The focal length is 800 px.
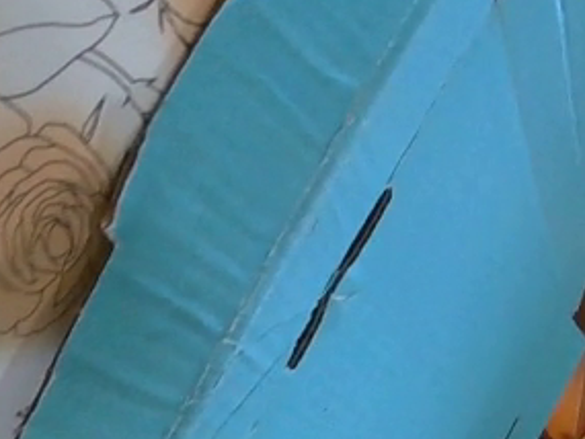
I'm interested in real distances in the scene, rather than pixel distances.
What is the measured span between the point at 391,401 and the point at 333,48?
0.111 metres

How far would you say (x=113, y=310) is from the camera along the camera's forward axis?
10.9cm

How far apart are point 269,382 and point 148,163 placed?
0.058 meters

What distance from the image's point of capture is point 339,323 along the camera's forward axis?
0.166 meters

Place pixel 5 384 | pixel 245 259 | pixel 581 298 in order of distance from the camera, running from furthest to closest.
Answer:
1. pixel 581 298
2. pixel 245 259
3. pixel 5 384

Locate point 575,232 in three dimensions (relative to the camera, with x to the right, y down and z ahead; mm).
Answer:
(108, 6, 319)

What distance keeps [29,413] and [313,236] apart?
60mm

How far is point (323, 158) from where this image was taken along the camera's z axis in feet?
0.449

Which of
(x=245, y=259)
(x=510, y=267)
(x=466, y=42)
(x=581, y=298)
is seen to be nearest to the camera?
(x=245, y=259)

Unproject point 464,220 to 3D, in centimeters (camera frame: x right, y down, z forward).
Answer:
(4.3, 0.1, 20.7)

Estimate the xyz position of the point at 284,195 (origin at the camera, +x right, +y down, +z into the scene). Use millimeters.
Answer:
(-2, -4, 131)

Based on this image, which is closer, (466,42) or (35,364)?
(35,364)

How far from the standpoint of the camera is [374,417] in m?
0.204

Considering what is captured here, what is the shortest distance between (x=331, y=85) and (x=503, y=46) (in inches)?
2.89

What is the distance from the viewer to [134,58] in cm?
10.0

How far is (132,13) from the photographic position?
0.319 ft

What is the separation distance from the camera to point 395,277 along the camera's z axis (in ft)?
0.601

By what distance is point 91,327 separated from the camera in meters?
0.107

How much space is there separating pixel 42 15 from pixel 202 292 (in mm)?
50

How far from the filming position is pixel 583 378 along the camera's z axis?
39.9 cm

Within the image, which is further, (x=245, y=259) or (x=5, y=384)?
(x=245, y=259)

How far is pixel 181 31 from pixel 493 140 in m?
0.118
